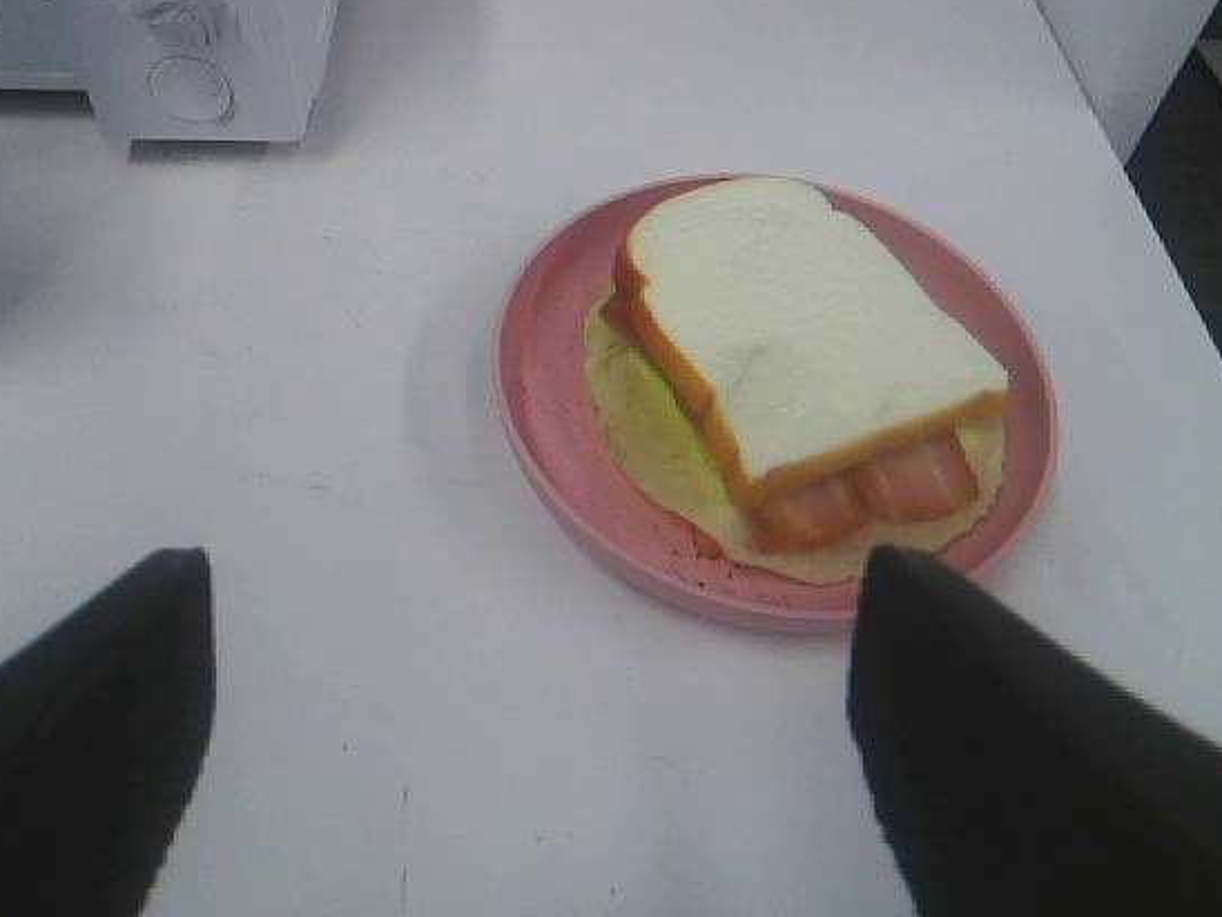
the sandwich at pixel column 788, row 393 width, estimated	16.0 cm.
gripper opening for the round button at pixel column 188, row 85	3.5 cm.
